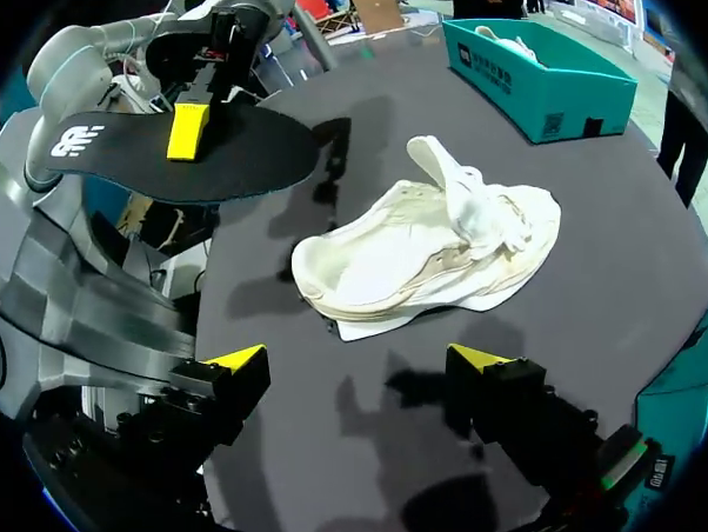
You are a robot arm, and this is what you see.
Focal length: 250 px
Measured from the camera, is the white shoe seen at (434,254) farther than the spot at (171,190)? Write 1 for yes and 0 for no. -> 1
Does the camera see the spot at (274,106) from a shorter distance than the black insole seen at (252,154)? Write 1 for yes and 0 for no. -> 0
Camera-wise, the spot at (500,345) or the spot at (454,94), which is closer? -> the spot at (500,345)
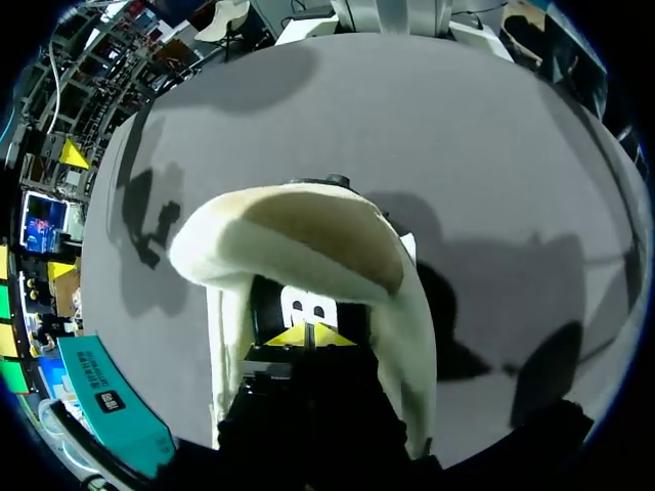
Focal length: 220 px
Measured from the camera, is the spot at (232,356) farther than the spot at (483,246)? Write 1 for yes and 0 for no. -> 0
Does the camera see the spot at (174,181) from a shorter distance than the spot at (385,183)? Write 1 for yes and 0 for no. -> 0
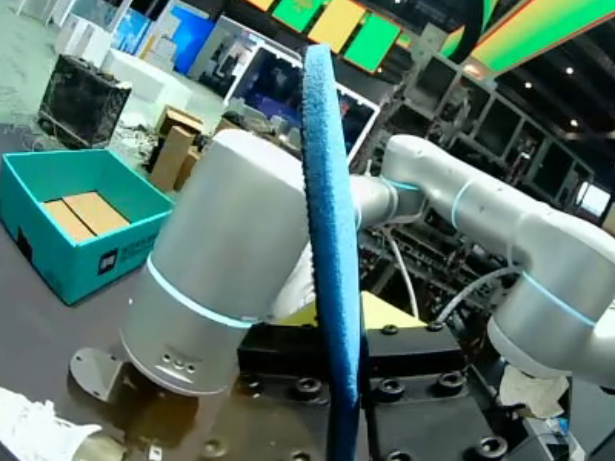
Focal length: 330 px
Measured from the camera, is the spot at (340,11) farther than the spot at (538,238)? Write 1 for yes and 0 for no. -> 1
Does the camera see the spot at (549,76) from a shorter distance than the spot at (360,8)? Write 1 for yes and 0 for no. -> 1
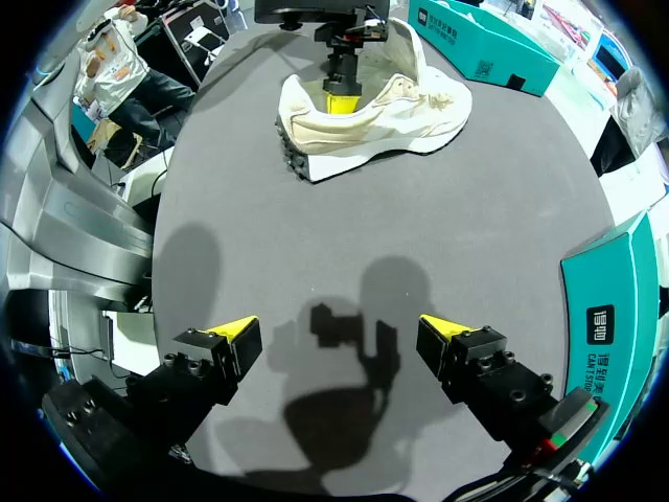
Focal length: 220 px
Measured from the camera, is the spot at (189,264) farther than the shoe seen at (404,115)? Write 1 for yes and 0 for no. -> 1
